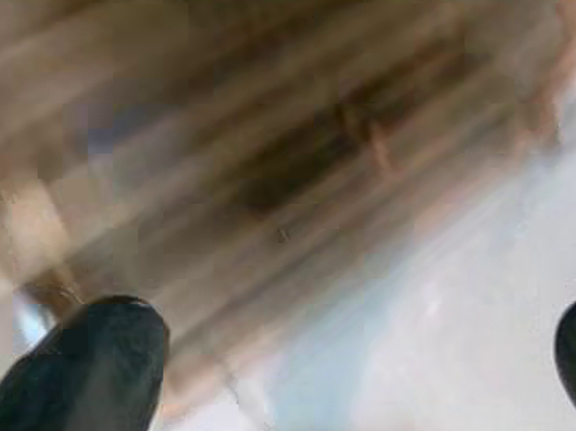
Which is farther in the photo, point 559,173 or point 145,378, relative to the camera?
point 559,173

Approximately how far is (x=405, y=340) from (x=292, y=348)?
0.450 ft

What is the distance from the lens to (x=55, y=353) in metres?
0.075

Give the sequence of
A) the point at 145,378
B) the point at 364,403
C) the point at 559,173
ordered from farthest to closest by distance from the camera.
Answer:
the point at 559,173 > the point at 364,403 > the point at 145,378

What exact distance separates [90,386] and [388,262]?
745 millimetres

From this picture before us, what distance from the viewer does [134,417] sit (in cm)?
8.6

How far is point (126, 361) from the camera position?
84mm

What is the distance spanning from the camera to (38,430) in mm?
63

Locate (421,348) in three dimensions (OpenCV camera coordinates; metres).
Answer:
(0.161, 0.161, 0.745)

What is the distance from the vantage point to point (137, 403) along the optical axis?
0.087 metres

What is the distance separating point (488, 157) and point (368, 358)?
1.069ft

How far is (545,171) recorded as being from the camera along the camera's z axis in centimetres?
84.6

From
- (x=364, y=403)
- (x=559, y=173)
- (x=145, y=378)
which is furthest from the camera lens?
(x=559, y=173)

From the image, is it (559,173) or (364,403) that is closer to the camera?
(364,403)

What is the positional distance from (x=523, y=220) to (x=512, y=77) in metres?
0.183

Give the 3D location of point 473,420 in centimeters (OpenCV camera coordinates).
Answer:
(21.4, 23.8, 70.3)

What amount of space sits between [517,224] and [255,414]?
16.34 inches

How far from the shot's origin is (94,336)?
0.081 meters

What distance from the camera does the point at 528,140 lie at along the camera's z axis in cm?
86.5

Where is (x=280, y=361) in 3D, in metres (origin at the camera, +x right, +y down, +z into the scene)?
(-0.009, 0.174, 0.738)

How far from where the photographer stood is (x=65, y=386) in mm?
69

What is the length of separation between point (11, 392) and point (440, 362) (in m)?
0.719
